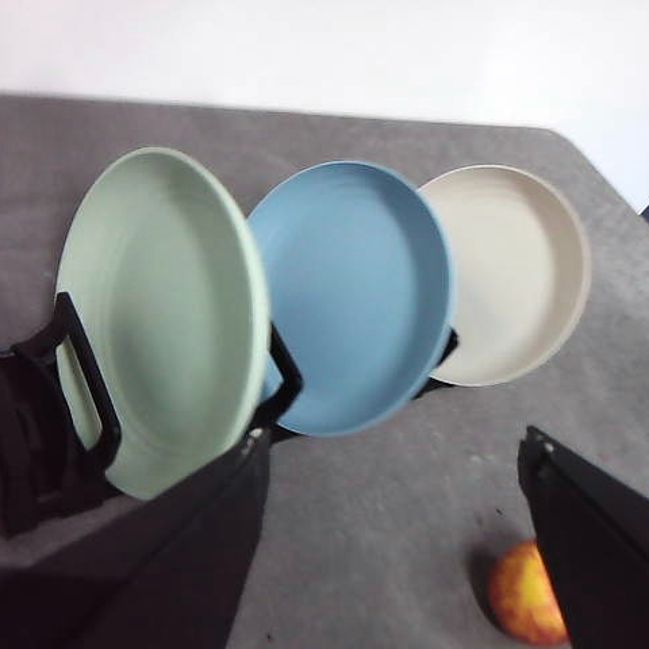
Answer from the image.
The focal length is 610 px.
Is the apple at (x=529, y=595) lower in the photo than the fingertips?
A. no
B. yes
B.
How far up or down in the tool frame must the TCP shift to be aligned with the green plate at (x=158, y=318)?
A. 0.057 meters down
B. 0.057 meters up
A.
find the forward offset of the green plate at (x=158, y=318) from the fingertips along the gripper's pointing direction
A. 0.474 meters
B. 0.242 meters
B.
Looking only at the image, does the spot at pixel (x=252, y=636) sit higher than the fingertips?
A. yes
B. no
B.
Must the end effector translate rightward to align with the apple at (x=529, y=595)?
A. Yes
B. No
A.
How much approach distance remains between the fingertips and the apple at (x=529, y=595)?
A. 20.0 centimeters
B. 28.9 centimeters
A.
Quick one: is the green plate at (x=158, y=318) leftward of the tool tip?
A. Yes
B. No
A.
